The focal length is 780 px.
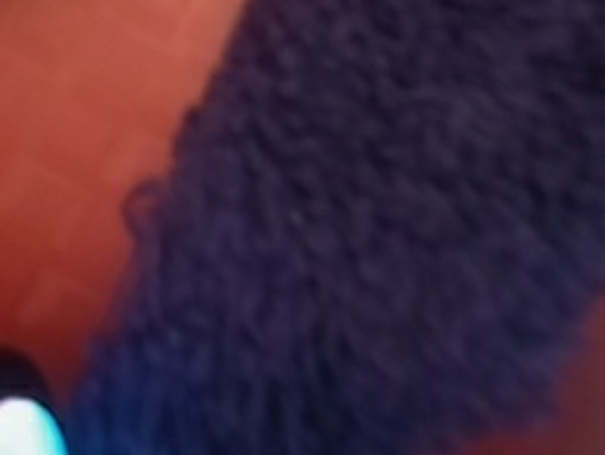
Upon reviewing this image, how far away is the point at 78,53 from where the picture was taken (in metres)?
0.078

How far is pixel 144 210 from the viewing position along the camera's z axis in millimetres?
80

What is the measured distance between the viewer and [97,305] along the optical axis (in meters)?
0.081

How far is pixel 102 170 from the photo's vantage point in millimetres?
80

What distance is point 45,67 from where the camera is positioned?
7.8cm

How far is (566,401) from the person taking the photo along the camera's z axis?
0.086 meters
